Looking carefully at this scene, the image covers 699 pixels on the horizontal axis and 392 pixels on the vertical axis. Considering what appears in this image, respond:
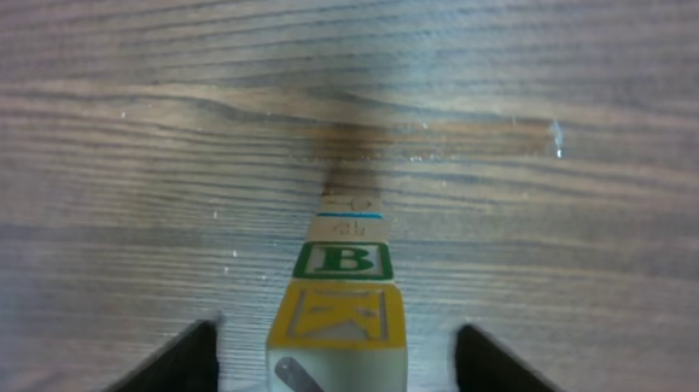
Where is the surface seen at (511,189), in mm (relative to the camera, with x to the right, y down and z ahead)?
(80, -3, 194)

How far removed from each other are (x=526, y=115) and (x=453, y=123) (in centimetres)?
3.5

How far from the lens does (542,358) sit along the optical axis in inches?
8.55

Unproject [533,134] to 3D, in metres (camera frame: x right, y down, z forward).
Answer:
(0.088, -0.029, 0.187)

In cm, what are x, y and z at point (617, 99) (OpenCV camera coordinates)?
(12.5, -4.5, 18.3)

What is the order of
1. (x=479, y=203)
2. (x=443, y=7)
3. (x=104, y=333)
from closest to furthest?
(x=443, y=7) → (x=479, y=203) → (x=104, y=333)

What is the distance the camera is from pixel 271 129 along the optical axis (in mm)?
189

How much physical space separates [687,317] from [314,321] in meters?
0.228

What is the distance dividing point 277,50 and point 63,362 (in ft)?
0.709

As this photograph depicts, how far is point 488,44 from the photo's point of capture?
17.8 cm

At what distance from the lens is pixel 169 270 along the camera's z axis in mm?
208

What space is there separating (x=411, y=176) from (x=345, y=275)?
96 mm

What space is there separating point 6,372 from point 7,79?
169mm

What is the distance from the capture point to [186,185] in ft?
0.645

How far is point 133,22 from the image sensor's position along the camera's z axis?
7.04 inches

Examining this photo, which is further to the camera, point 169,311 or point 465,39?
point 169,311

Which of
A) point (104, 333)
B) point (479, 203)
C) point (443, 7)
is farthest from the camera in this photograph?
point (104, 333)

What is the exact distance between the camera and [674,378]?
0.717ft

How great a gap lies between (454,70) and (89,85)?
17.3 centimetres

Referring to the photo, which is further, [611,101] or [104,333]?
[104,333]

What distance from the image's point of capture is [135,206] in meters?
0.200

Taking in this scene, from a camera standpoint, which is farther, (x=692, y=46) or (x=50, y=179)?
(x=50, y=179)

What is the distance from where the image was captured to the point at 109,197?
19.9 cm
